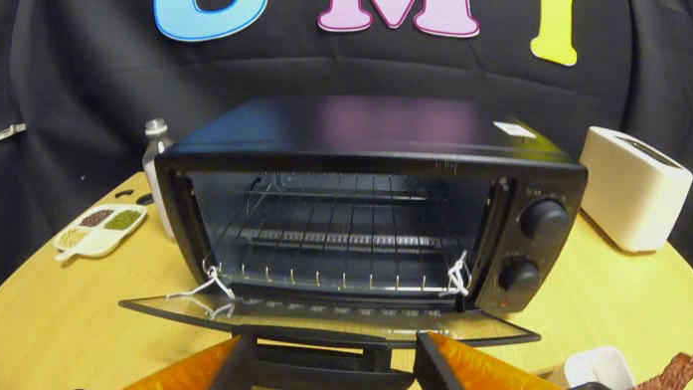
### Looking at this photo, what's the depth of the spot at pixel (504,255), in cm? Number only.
21.2

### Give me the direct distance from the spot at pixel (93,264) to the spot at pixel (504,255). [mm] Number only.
494

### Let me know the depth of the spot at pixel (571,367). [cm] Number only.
16.9

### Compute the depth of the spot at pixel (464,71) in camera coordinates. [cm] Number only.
62.7

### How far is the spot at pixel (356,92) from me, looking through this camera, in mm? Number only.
658

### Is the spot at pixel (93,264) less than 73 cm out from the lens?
yes

